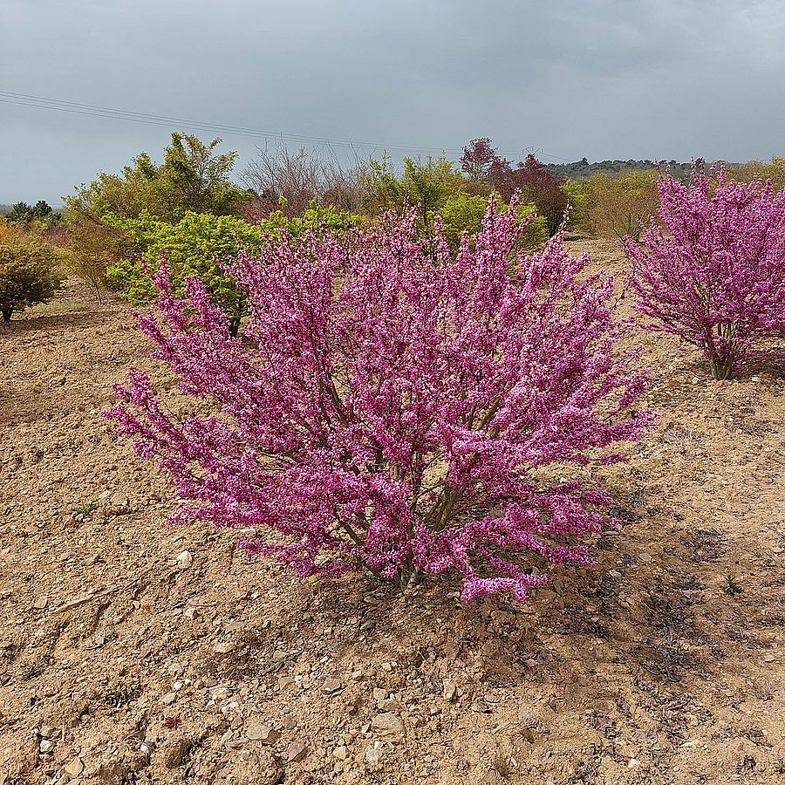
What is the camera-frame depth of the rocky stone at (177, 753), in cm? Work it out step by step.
Edge pixels: (164, 764), (192, 743)
Physical size across the line of sight ≈ 16.0 cm
Apparent size = √((192 − 164)² + (764 − 743)²) = 35 px
Focal length ≈ 600 px
Depth = focal length × physical size ÷ apparent size = 600 × 16.0 ÷ 35 = 274.3 cm
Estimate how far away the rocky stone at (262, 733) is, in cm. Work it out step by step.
Edge pixels: (246, 730), (279, 736)
Physical size across the line of sight ≈ 15.4 cm
Apparent size = √((279 − 246)² + (736 − 730)²) = 34 px
Depth = focal length × physical size ÷ apparent size = 600 × 15.4 ÷ 34 = 271.8 cm
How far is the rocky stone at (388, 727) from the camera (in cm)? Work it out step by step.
Edge pixels: (371, 725), (404, 725)
Physical size across the line of sight ≈ 15.1 cm
Apparent size = 404 − 371 = 33 px
Depth = focal length × physical size ÷ apparent size = 600 × 15.1 ÷ 33 = 274.5 cm
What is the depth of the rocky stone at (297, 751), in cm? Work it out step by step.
Edge pixels: (284, 751), (307, 751)
Physical size across the line of sight ≈ 10.3 cm
Apparent size = 307 − 284 = 23 px
Depth = focal length × physical size ÷ apparent size = 600 × 10.3 ÷ 23 = 268.7 cm
